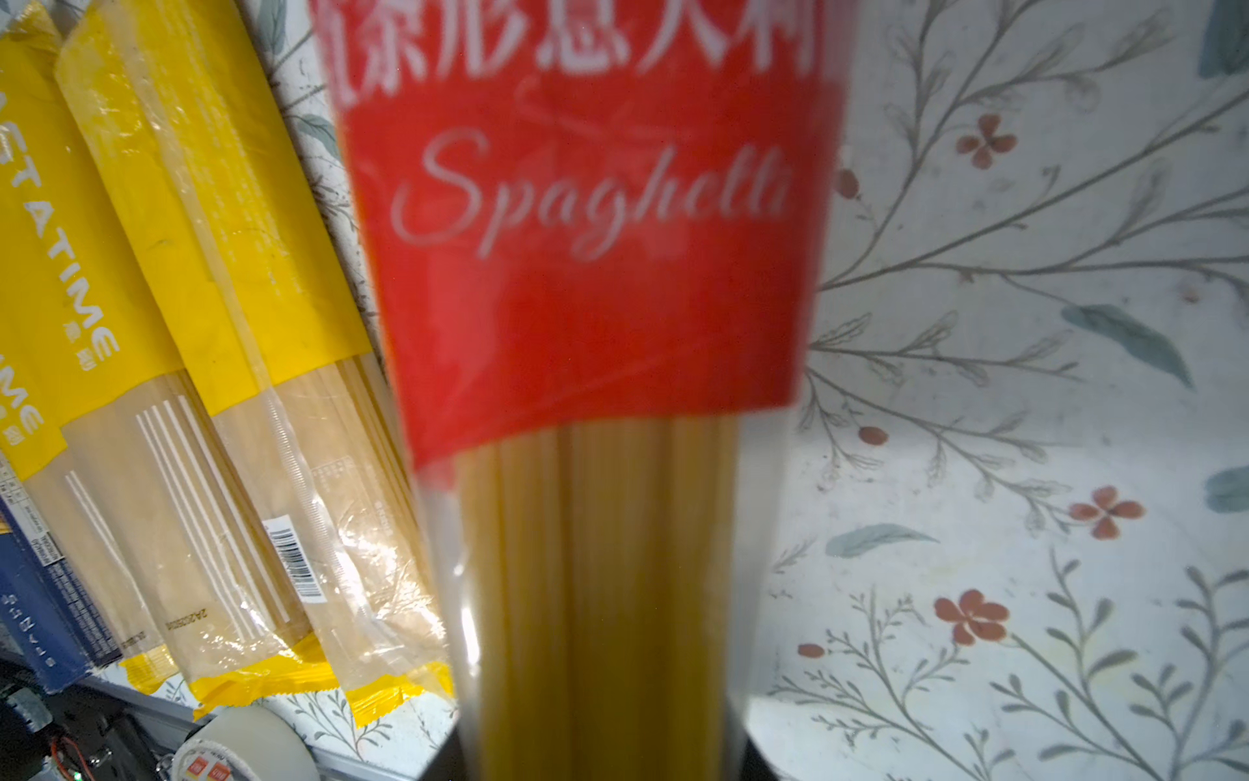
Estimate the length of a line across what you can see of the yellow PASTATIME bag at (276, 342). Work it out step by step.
Real span ≈ 7.4 cm
Edges: (192, 378), (355, 310)
Span in the image = √((355 - 192)² + (378 - 310)²) = 177 px
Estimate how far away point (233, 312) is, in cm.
16.7
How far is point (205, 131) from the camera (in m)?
0.158
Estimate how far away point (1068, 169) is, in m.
0.111
